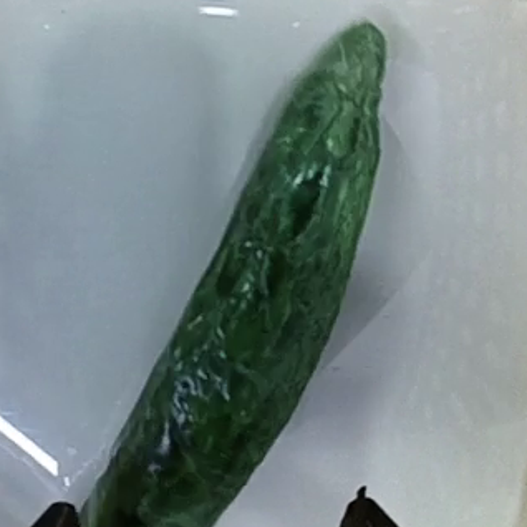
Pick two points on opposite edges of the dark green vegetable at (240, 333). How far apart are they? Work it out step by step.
Physical size ~ 2.8 cm
Edges: (186, 307), (314, 370)
Apparent size = sqrt((314 - 186)**2 + (370 - 307)**2) = 143 px
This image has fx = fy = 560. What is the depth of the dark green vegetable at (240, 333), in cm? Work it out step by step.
Depth = focal length * physical size / apparent size = 560 * 2.8 / 143 = 11.0 cm
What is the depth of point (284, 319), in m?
0.101
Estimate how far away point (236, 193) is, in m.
0.119
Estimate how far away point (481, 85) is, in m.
0.119
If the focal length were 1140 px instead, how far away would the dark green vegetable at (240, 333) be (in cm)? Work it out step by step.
Depth = focal length * physical size / apparent size = 1140 * 2.8 / 143 = 22.3 cm
